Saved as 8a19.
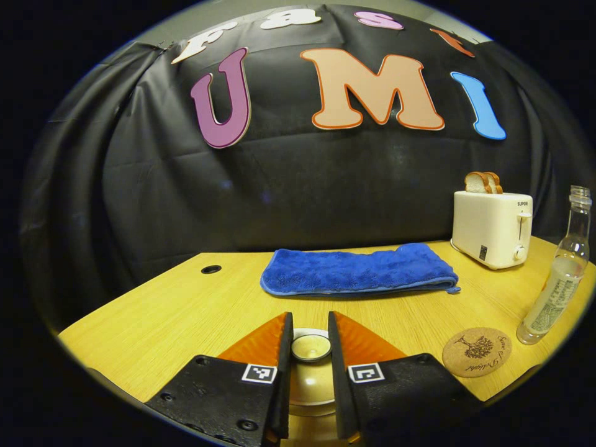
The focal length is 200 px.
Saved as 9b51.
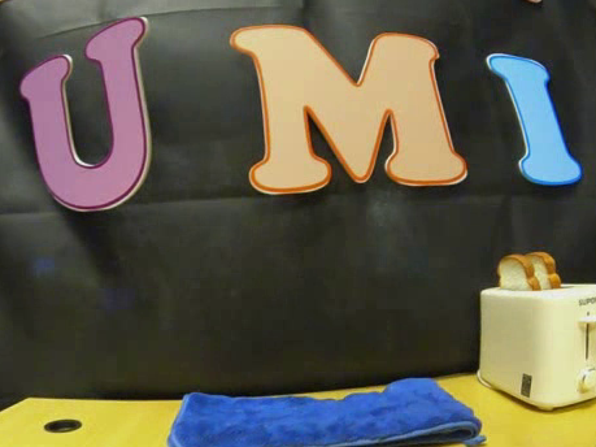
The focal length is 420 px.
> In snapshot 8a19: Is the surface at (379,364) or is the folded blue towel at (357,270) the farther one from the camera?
The folded blue towel at (357,270).
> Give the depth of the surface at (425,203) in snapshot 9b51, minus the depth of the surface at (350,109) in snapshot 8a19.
23.9 cm.
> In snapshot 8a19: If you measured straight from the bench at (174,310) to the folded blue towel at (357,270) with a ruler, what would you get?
31.6 cm.
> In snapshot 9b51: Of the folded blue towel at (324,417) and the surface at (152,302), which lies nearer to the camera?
The folded blue towel at (324,417).
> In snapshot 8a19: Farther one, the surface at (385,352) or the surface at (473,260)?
The surface at (473,260).
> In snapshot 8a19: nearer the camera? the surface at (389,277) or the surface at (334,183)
The surface at (389,277).
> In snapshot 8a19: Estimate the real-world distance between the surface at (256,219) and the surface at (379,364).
48.9 cm.
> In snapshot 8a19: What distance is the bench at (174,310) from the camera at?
25.6 cm.
